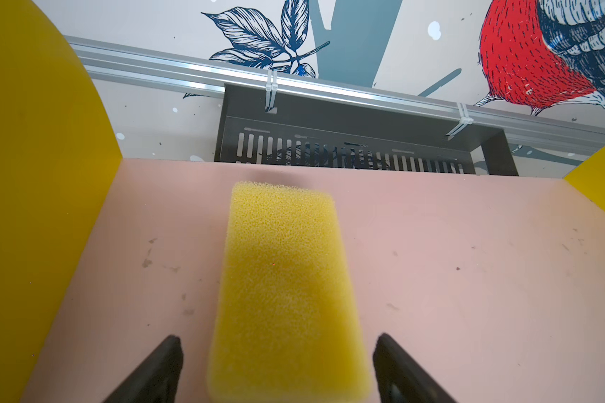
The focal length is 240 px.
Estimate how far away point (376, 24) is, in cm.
31.8
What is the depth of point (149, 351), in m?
0.117
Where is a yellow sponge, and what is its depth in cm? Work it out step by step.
Location: (283, 288)
Opposite edges: (219, 294), (353, 294)
Size in the image = 353 - 219 = 134 px
Real size ≈ 6.7 cm
Distance = focal length * real size / size in the image = 240 * 6.7 / 134 = 12.0 cm
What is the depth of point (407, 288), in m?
0.161
